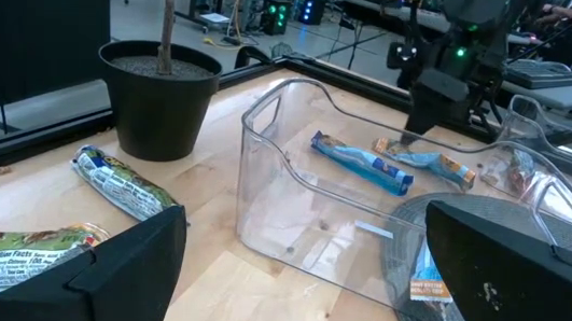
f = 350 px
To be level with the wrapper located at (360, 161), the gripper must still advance 311 mm.
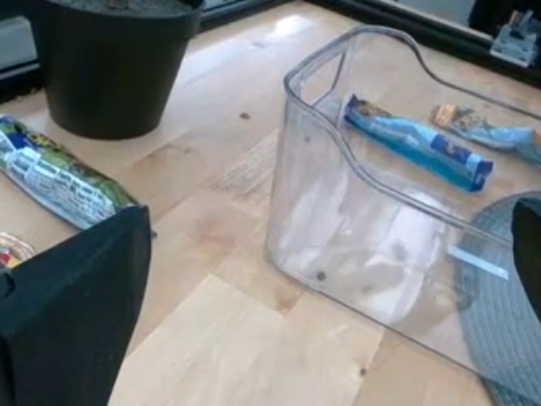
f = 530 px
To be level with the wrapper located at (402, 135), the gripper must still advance 316 mm.
